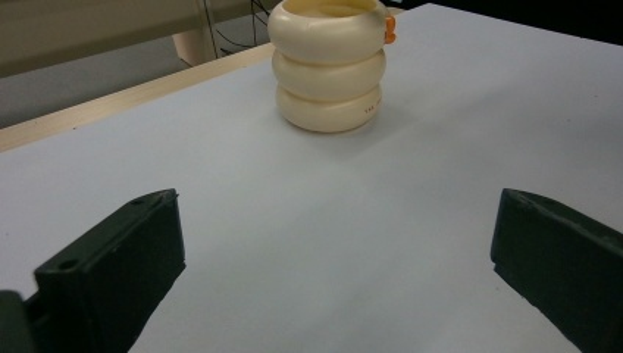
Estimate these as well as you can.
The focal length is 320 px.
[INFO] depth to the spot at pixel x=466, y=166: 0.265 meters
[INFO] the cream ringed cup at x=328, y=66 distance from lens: 0.253 meters
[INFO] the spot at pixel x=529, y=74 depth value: 0.382 meters
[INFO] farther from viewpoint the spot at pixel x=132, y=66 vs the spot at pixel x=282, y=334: the spot at pixel x=132, y=66
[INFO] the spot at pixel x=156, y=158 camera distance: 0.278 meters
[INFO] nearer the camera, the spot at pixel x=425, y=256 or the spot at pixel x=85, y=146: the spot at pixel x=425, y=256
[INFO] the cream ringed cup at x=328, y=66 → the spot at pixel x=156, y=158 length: 0.167 meters
